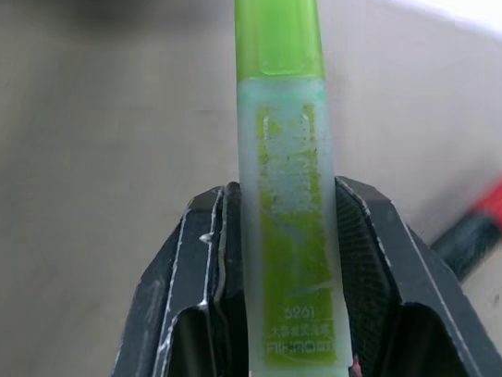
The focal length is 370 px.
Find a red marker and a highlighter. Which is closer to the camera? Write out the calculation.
Red marker: pixel (493, 211), depth ≈ 15.6 cm
Highlighter: pixel (288, 164), depth ≈ 8.7 cm
Comparison: 8.7 < 15.6
Answer: highlighter
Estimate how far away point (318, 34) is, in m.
0.099
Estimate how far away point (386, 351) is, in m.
0.061
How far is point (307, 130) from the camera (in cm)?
9.0
